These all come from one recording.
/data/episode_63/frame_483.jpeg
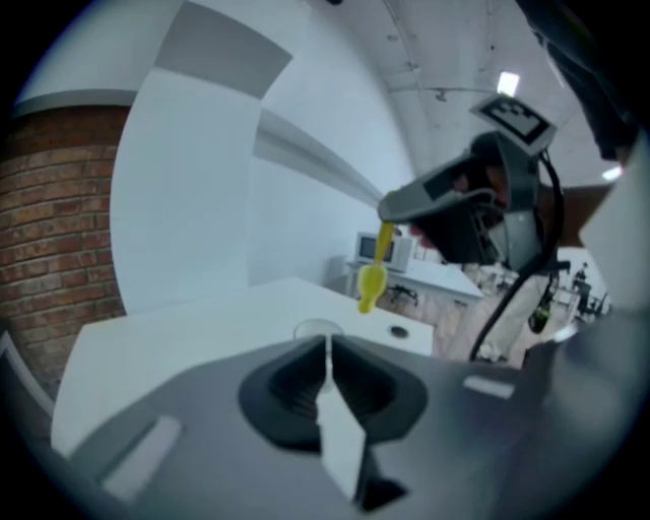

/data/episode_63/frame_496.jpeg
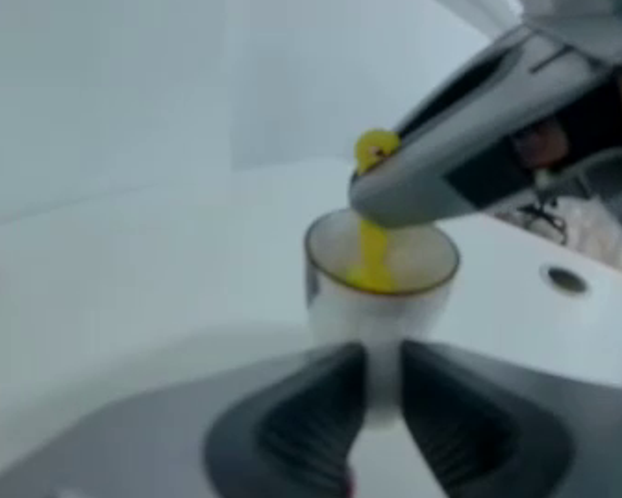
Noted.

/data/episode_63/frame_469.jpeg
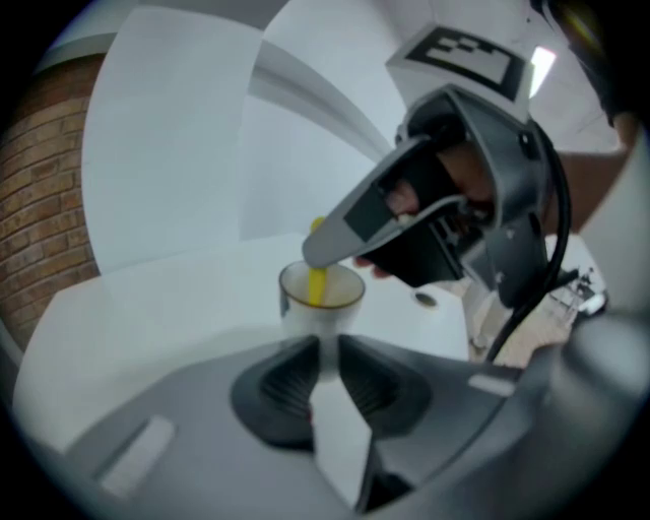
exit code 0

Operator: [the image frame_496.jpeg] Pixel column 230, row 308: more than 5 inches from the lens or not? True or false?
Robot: true
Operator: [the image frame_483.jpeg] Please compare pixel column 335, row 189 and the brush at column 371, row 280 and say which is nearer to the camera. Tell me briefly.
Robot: Looks like the brush at column 371, row 280.
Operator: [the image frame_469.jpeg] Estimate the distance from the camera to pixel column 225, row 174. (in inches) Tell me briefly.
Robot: 13.0 inches.
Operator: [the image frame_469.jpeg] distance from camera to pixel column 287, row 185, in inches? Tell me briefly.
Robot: Looks like 25.8 inches.
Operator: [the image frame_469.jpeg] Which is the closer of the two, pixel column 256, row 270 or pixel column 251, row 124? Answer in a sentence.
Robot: The nearer one is pixel column 256, row 270.
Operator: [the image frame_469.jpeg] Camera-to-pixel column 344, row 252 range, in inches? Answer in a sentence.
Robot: The camera is 3.9 inches from pixel column 344, row 252.
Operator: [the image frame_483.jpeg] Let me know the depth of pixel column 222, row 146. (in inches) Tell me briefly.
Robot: Roughly 13.4 inches from the viewpoint.
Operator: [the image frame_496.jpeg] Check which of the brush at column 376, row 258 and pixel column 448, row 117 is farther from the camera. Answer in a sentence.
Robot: The brush at column 376, row 258 is further.
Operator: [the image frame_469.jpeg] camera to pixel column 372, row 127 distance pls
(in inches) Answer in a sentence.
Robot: The depth is 30.5 inches.
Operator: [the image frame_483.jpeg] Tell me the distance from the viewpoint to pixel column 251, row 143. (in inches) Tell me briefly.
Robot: Around 15.8 inches.
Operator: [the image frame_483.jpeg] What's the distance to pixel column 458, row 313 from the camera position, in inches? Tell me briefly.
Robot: 68.1 inches, roughly.
